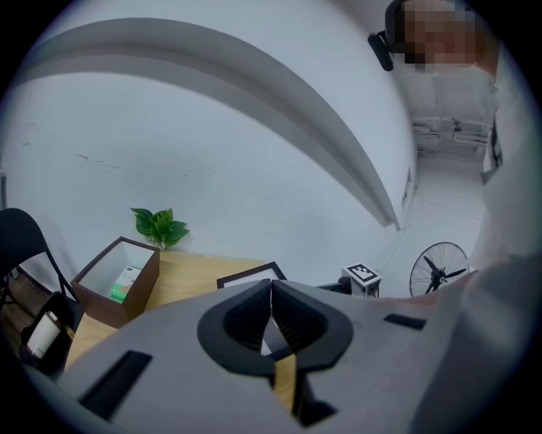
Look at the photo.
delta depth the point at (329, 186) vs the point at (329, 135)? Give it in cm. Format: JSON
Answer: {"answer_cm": 15}
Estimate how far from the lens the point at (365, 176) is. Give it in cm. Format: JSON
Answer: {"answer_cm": 81}
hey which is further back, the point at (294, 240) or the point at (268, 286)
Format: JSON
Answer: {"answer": "point at (294, 240)"}
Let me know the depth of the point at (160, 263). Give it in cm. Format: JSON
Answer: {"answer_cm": 34}
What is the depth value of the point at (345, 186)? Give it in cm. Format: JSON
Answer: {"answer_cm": 80}
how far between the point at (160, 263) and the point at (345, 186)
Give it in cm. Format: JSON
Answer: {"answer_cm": 107}
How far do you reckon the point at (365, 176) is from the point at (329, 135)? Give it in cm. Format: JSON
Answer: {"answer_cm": 48}
